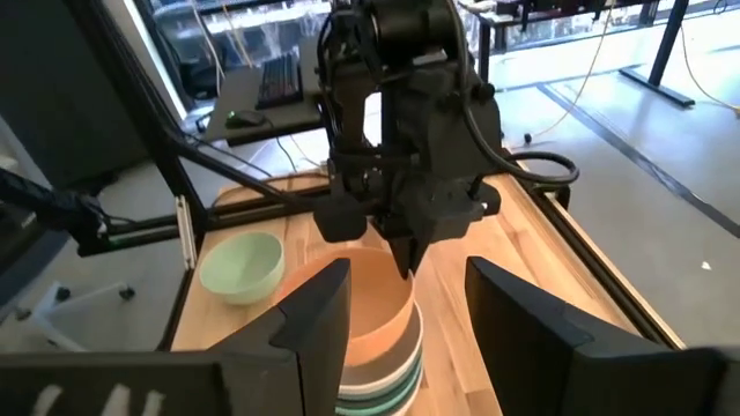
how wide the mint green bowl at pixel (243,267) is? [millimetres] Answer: I'd say 151 millimeters.
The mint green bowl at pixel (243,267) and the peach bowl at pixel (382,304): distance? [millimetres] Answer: Roughly 411 millimeters in a straight line.
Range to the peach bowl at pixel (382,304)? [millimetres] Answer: Looks like 400 millimeters.
